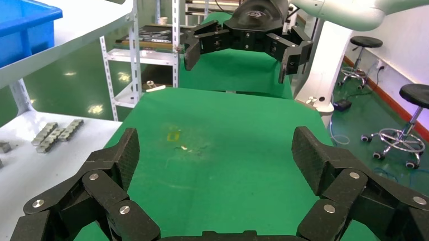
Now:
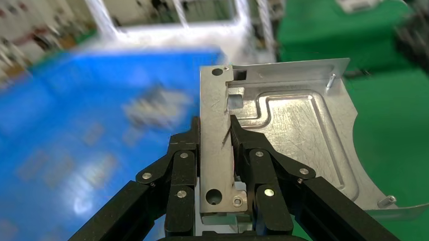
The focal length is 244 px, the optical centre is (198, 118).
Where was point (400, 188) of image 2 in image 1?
[203, 181]
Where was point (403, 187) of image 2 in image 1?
[205, 180]
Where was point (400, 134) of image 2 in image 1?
[224, 140]
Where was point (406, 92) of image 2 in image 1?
[244, 110]
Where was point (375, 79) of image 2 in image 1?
[230, 96]
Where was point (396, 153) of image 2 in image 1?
[214, 154]
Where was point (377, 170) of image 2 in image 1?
[194, 166]
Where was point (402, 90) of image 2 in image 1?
[243, 108]
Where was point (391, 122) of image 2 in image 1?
[223, 130]
